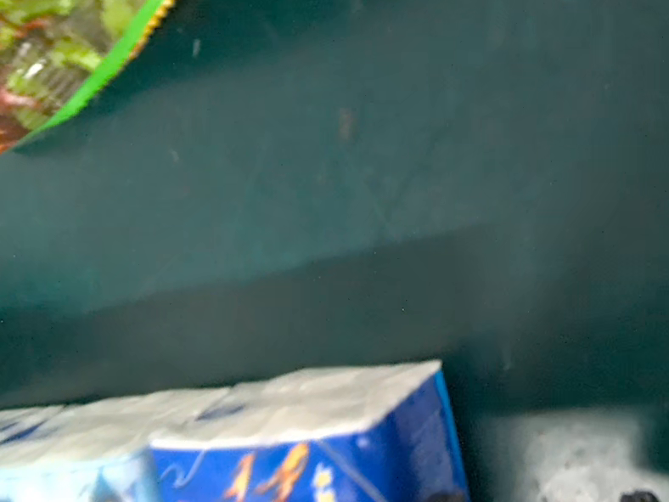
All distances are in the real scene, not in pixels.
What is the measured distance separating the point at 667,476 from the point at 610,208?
0.153 ft

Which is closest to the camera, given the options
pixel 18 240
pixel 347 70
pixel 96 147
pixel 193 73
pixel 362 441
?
pixel 362 441

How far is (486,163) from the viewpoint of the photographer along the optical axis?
0.103 metres

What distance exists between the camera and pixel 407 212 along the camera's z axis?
114 millimetres

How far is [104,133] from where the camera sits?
0.156 meters

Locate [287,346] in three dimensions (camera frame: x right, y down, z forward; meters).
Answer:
(-0.008, 0.019, 0.136)

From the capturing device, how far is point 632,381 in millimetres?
93

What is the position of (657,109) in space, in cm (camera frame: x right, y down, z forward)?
(5.3, -2.2, 8.4)

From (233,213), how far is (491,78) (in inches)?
2.56

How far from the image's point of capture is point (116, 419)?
0.482 ft

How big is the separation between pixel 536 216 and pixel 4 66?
0.358ft

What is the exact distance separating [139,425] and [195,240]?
37 mm

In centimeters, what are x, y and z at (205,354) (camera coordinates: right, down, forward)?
(-2.7, 2.2, 15.0)

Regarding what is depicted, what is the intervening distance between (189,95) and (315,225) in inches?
1.59

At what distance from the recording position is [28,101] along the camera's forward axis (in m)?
0.146

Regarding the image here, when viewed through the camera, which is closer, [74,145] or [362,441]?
[362,441]

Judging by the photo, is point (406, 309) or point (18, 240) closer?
point (406, 309)

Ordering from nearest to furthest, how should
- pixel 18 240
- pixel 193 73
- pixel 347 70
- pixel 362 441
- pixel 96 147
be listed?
pixel 362 441 < pixel 347 70 < pixel 193 73 < pixel 96 147 < pixel 18 240

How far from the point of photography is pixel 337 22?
116mm

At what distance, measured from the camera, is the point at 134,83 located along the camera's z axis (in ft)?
0.486

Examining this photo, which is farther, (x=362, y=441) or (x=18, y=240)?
(x=18, y=240)

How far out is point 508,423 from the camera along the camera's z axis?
0.109 m

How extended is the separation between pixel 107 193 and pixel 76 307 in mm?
30
